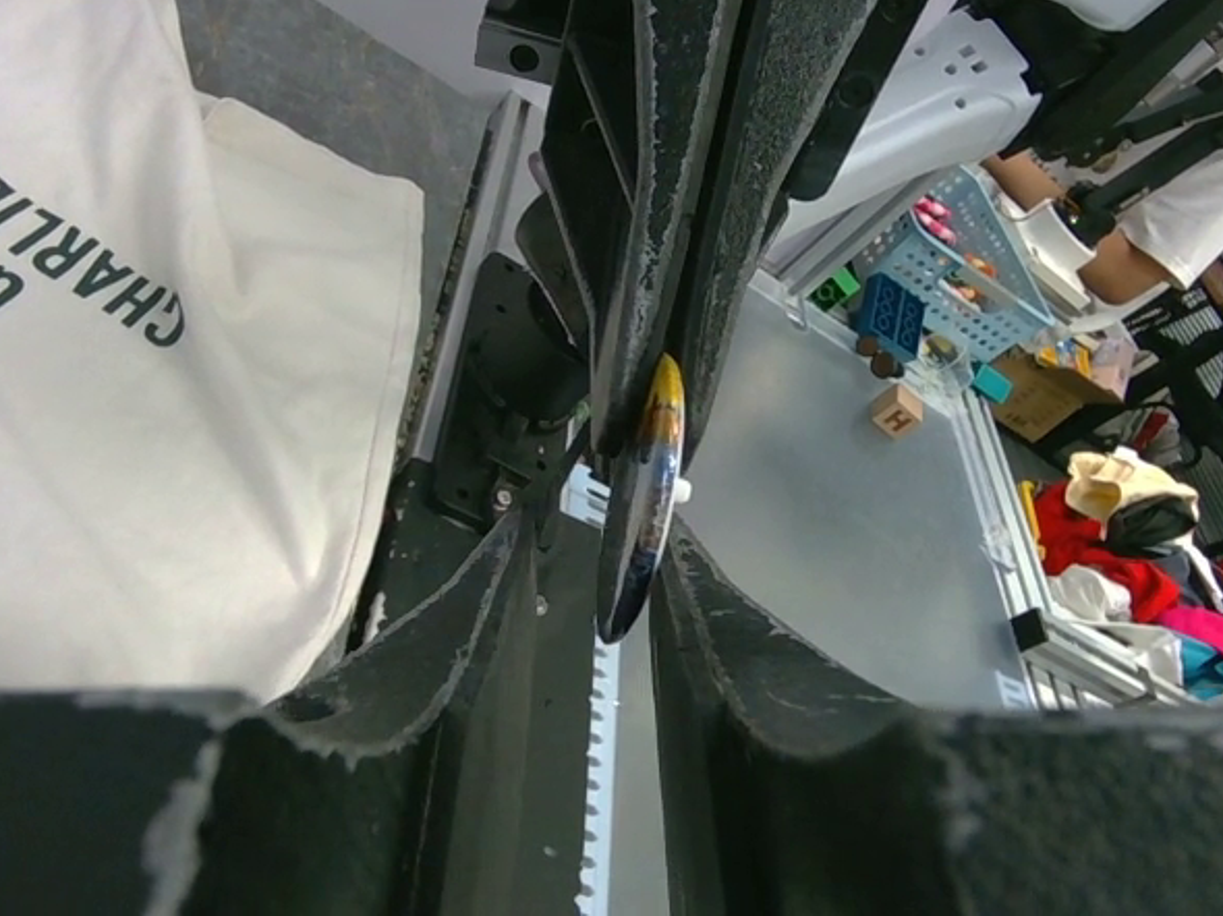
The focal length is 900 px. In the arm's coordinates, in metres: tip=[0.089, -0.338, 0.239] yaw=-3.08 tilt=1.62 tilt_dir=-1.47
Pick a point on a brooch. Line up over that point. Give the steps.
Brooch: pixel (639, 492)
Spot straight below the gripper: (593, 533)
Gap right in the image: about -0.009 m (measured parallel to the ground, though from here the point appears right of the landing spot)
Gap up in the image: about -0.011 m (measured parallel to the ground, though from here the point appears above the landing spot)
Image right, in the arm's axes = (cos(yaw), sin(yaw)) = (cos(-3.08), sin(-3.08)) = (-0.998, -0.062)
Image up, in the arm's axes = (-sin(yaw), cos(yaw)) = (0.062, -0.998)
Move = gap right * image right + gap up * image up = -0.009 * (-0.998, -0.062) + (-0.011) * (0.062, -0.998) = (0.008, 0.012) m
Target = tip + move = (0.089, -0.338) + (0.008, 0.012) = (0.097, -0.326) m
Distance to move = sqrt(0.008^2 + 0.012^2) = 0.014 m
Lined up before the move (within 0.02 m)? 0.014 < 0.02, so yes
